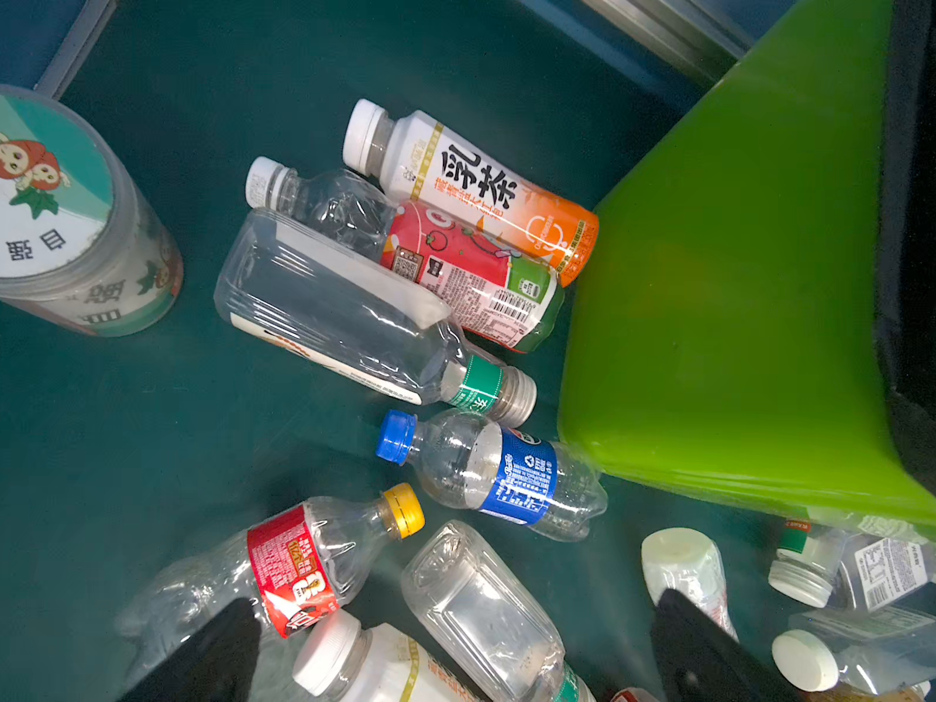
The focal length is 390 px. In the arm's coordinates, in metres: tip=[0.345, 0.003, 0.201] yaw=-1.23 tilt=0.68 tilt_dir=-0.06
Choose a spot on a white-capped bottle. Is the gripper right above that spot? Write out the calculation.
White-capped bottle: pixel (352, 664)
Where the gripper would land: (373, 515)
Error right in the image: about -0.010 m
Error up in the image: about -0.074 m
Image right, in the arm's axes = (cos(yaw), sin(yaw)) = (cos(-1.23), sin(-1.23)) = (0.334, -0.942)
Image up, in the arm's axes = (-sin(yaw), cos(yaw)) = (0.942, 0.334)
Move = error right * image right + error up * image up = -0.010 * (0.334, -0.942) + (-0.074) * (0.942, 0.334) = (-0.073, -0.015) m
Target = tip + move = (0.345, 0.003) + (-0.073, -0.015) = (0.272, -0.012) m
Distance to move = sqrt((-0.073)^2 + (-0.015)^2) = 0.075 m
Lined up (within 0.02 m)? 0.075 >= 0.02, so no
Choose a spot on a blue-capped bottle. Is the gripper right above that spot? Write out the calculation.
Blue-capped bottle: pixel (485, 466)
Where the gripper would land: (373, 515)
Error right in the image: about 0.064 m
Error up in the image: about 0.025 m
Image right, in the arm's axes = (cos(yaw), sin(yaw)) = (cos(-1.23), sin(-1.23)) = (0.334, -0.942)
Image up, in the arm's axes = (-sin(yaw), cos(yaw)) = (0.942, 0.334)
Move = error right * image right + error up * image up = 0.064 * (0.334, -0.942) + 0.025 * (0.942, 0.334) = (0.045, -0.052) m
Target = tip + move = (0.345, 0.003) + (0.045, -0.052) = (0.390, -0.049) m
Distance to move = sqrt(0.045^2 + (-0.052)^2) = 0.069 m
Lined up (within 0.02 m)? 0.069 >= 0.02, so no
